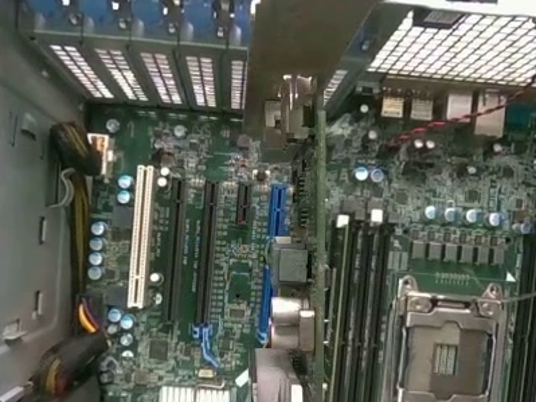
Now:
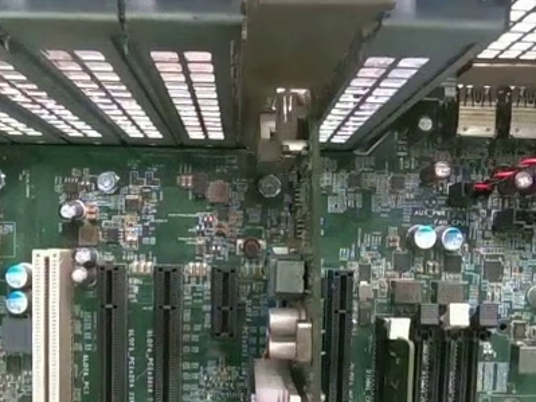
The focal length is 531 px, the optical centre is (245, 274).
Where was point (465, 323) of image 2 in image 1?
[380, 220]
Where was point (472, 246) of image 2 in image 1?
[390, 182]
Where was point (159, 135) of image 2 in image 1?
[214, 104]
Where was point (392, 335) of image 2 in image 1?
[338, 225]
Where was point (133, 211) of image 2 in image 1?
[193, 149]
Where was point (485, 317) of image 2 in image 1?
[392, 218]
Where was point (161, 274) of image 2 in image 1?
[209, 185]
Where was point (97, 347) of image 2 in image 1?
[167, 227]
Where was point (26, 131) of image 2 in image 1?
[140, 97]
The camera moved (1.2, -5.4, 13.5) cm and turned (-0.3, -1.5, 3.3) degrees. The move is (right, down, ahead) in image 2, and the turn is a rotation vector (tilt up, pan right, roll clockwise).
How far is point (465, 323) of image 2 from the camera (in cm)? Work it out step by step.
In image 1: (380, 220)
Lens distortion: small
With the camera's turn undone = (380, 220) rotated by (0.3, 1.5, -3.3) degrees = (392, 209)
Disparity in y = 209 - 323 = -114 px
Pixels from centre = 209 - 274 = -65 px
Depth = (focal length * move down - pixels from centre * move ahead) / disparity = (531 * (-5.4) - (-65) * 13.5) / (-114) = (-2867.4 - (-877.5)) / (-114) = -1989.9 / (-114) = 17.5 cm
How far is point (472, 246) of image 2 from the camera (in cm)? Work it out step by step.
In image 1: (390, 182)
Lens distortion: small
With the camera's turn undone = (390, 182) rotated by (0.3, 1.5, -3.3) degrees = (400, 170)
Disparity in y = 170 - 246 = -76 px
Pixels from centre = 170 - 274 = -104 px
Depth = (focal length * move down - pixels from centre * move ahead) / disparity = (531 * (-5.4) - (-104) * 13.5) / (-76) = (-2867.4 - (-1404)) / (-76) = -1463.4 / (-76) = 19.3 cm
